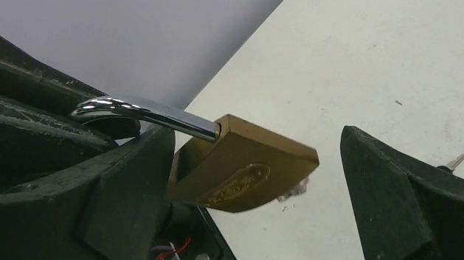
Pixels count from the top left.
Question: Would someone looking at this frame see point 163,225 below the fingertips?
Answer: Yes.

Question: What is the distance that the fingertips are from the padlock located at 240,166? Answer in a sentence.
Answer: It's 0.021 meters.

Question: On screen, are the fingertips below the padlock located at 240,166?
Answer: No.

